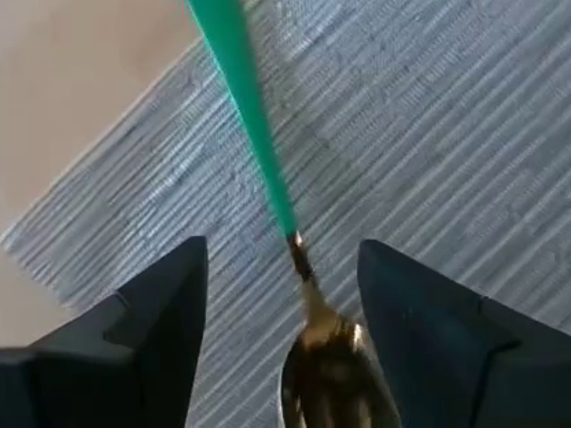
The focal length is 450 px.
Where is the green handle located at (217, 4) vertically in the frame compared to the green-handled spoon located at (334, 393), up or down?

up

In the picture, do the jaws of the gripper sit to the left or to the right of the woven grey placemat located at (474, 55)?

left

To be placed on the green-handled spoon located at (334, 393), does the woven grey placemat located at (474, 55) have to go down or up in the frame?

down

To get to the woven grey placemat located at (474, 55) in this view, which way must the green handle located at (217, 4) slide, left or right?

right

